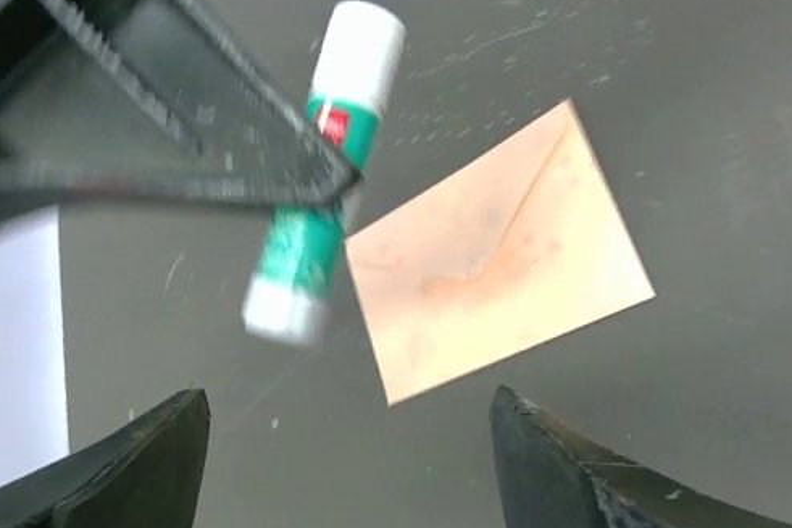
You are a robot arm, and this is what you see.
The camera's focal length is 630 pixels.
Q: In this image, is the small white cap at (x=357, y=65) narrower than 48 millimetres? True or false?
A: True.
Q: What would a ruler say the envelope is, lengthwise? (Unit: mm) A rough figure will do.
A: 161 millimetres.
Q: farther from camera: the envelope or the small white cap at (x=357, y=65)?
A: The envelope.
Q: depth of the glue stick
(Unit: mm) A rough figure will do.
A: 164 millimetres.
